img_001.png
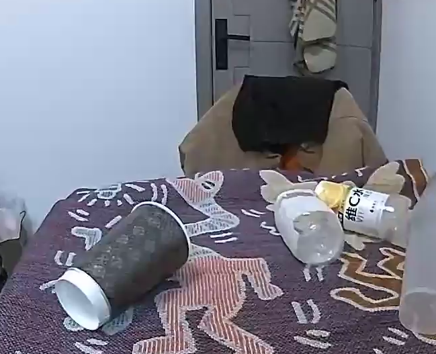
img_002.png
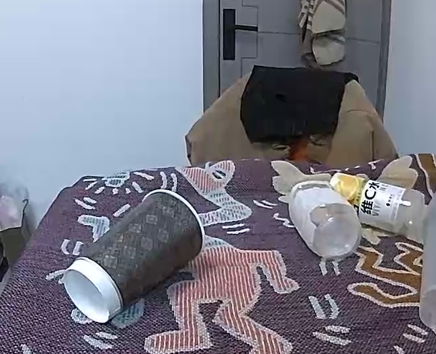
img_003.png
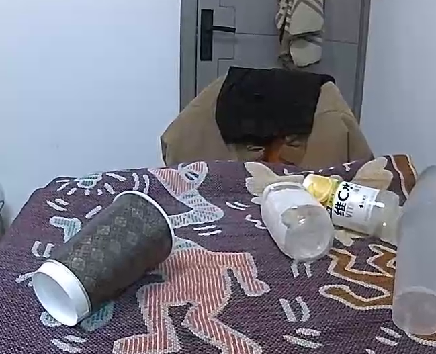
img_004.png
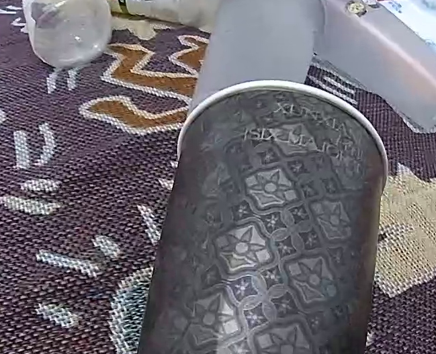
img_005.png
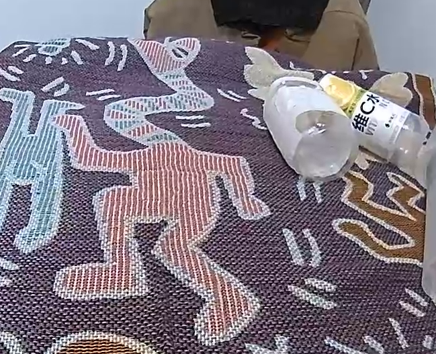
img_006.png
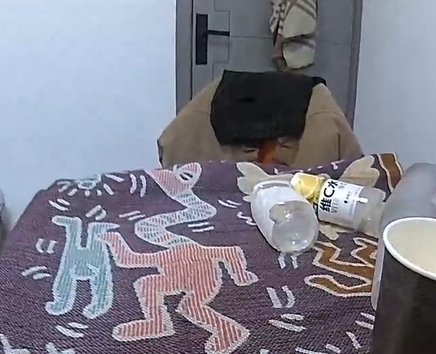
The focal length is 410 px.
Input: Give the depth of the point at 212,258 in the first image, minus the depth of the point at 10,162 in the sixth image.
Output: -131 cm
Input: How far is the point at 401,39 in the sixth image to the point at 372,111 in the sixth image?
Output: about 41 cm
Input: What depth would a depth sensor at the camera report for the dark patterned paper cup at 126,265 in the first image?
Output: about 38 cm
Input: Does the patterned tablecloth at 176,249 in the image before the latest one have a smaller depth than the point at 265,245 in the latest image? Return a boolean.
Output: true
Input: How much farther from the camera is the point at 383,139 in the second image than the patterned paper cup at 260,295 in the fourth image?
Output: 93 cm
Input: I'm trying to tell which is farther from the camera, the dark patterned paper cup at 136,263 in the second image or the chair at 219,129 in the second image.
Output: the chair
